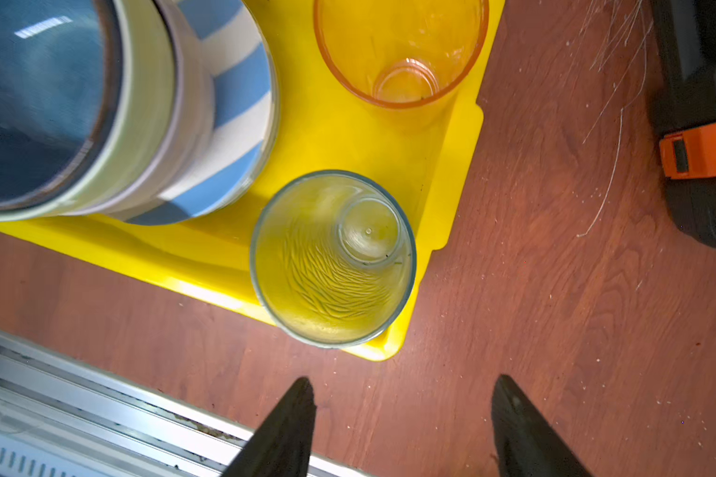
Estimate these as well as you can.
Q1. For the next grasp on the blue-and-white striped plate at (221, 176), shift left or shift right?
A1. left

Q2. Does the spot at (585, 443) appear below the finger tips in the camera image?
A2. yes

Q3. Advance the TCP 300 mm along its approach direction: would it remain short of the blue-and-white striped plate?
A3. no

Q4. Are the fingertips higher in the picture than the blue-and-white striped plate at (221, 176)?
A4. no

